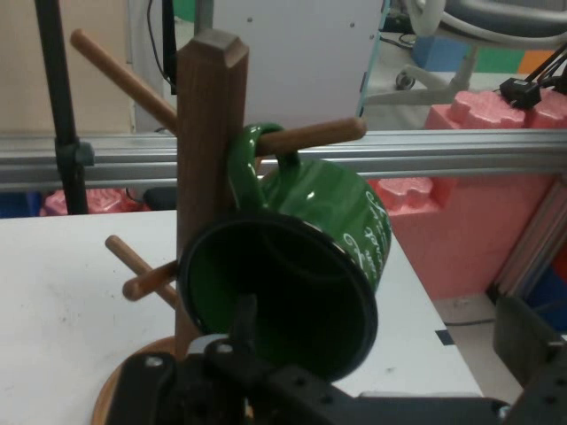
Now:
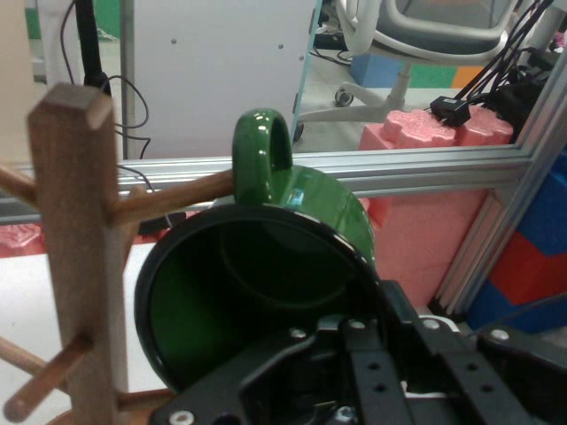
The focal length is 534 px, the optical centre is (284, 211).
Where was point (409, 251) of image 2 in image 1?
[470, 234]
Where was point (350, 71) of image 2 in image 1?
[412, 54]
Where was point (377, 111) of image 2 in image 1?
[440, 94]
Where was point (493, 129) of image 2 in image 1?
[563, 113]
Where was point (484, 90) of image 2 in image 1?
[555, 73]
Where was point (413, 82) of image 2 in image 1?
[478, 66]
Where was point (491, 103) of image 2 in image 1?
[561, 86]
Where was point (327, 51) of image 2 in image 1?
[389, 34]
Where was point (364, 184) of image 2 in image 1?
[429, 163]
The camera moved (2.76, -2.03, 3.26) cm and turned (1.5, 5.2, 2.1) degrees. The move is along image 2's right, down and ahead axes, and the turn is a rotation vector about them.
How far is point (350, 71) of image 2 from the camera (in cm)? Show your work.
Same point in image 1: (412, 54)
Lens distortion: small
Without the rotation = (412, 54) rotated by (-1.5, -5.2, -2.1) degrees = (356, 68)
Shift in x = 356 - 350 = 6 px, too small to triangulate
Estimated depth ≈ 266.3 cm
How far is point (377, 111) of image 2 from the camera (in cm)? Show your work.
Same point in image 1: (440, 94)
Lens distortion: small
Without the rotation = (440, 94) rotated by (-1.5, -5.2, -2.1) degrees = (384, 106)
Shift in x = 384 - 377 = 7 px, too small to triangulate
Estimated depth ≈ 193.4 cm
